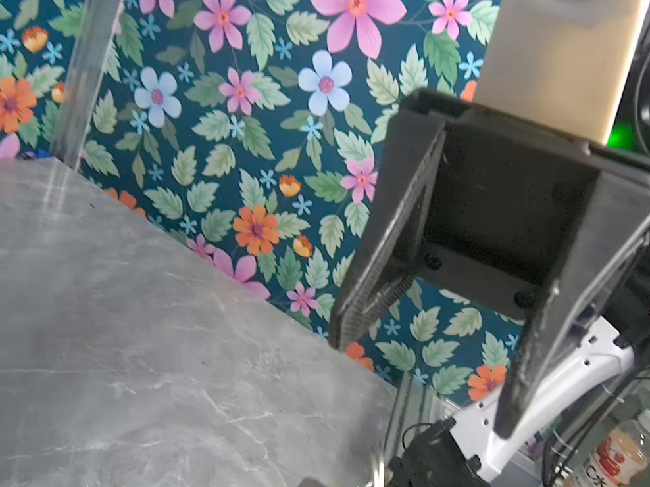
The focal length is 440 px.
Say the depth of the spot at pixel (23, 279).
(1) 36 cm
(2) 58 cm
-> 2
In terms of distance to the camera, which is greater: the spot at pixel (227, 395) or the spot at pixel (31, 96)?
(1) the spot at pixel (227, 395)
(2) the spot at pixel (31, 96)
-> 2
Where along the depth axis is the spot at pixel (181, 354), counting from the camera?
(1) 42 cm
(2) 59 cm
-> 2
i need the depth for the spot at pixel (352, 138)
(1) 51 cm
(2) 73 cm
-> 2
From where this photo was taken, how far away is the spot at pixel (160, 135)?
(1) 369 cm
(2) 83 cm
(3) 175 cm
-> 2
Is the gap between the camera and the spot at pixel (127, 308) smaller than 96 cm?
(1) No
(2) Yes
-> 2
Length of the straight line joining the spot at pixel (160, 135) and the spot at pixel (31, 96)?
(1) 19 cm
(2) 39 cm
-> 1
